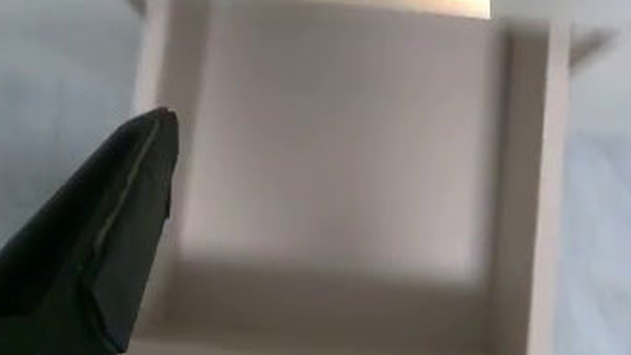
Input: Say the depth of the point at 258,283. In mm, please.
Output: Roughly 655 mm from the viewpoint.
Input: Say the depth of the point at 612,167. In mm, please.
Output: Roughly 984 mm from the viewpoint.
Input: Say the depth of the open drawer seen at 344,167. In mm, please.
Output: Roughly 659 mm from the viewpoint.
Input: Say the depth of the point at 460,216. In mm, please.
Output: Roughly 654 mm from the viewpoint.
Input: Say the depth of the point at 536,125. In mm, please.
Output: Roughly 522 mm from the viewpoint.
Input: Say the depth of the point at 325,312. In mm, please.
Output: Roughly 656 mm from the viewpoint.
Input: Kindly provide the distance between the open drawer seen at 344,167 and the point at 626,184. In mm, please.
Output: My estimate is 577 mm.
